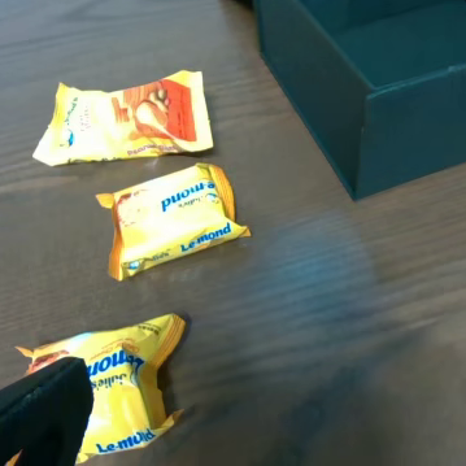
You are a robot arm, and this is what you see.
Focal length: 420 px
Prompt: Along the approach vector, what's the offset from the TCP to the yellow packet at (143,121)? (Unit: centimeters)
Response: 21.4 cm forward.

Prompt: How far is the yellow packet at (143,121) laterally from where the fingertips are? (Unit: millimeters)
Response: I'd say 91 mm to the left.

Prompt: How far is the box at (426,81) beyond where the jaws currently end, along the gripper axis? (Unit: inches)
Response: Estimated 5.7 in.

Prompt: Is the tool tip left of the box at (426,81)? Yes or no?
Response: Yes

